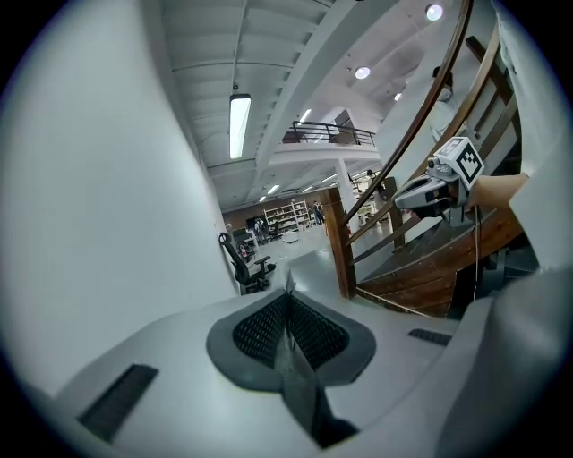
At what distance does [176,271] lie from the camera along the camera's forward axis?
455mm

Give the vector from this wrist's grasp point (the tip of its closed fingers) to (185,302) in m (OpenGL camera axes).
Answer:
(-0.414, -0.260, -0.320)

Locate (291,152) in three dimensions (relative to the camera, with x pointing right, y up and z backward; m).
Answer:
(0.145, 1.853, -3.142)

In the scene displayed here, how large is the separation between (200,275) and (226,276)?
0.892 m

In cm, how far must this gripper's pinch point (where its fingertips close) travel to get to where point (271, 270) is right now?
194.9

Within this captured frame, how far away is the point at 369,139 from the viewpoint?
4540 mm

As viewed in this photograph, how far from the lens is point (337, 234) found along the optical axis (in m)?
1.300

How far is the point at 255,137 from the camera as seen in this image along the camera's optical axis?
6.726 feet

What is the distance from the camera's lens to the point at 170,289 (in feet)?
1.193

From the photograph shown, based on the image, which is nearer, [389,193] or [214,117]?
[214,117]

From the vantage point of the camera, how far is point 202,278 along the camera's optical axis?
0.733 meters

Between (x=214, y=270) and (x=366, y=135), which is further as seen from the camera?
(x=366, y=135)

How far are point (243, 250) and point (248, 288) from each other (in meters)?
0.671

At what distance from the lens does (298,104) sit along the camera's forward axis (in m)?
1.235

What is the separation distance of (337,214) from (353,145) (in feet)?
13.258

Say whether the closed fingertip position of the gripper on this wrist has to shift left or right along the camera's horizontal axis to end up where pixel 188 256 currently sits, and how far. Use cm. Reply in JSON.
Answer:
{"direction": "left", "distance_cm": 53.6}

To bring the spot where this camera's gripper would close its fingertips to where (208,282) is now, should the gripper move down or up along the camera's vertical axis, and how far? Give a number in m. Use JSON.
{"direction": "down", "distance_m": 0.332}

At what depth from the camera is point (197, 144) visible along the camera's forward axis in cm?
164.4

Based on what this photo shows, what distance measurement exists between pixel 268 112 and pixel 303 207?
16.190 ft

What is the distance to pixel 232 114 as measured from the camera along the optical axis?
1.007m

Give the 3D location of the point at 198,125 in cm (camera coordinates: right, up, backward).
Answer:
(-111.0, 127.9, -129.7)

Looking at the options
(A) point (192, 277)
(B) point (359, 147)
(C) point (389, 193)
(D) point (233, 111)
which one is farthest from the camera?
(B) point (359, 147)

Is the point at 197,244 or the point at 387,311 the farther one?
the point at 387,311

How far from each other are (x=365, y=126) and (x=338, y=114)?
1.321m

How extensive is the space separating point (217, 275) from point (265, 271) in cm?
87.1

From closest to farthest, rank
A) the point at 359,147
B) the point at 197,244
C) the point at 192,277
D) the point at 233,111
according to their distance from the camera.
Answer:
the point at 192,277 → the point at 197,244 → the point at 233,111 → the point at 359,147

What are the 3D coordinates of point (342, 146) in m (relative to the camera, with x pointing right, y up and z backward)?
(1.770, 2.494, -3.666)
